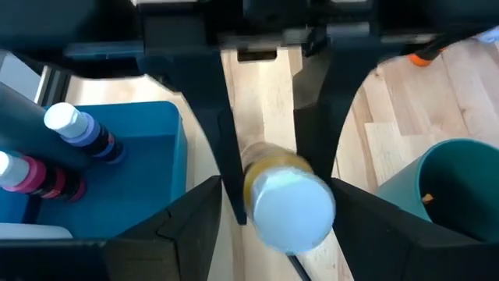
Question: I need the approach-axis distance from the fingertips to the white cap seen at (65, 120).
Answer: Approx. 5 in

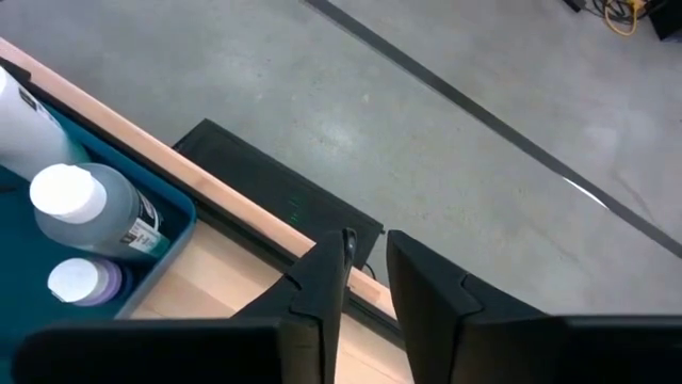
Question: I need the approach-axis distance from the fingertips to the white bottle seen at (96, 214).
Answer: Approx. 3 in

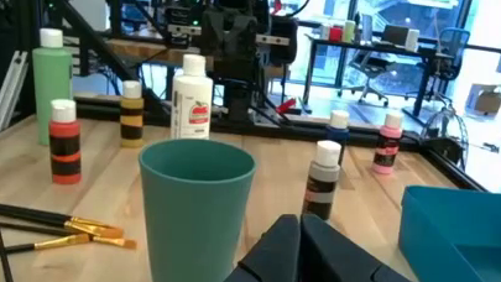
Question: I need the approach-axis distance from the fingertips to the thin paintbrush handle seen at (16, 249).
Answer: Approx. 8 in

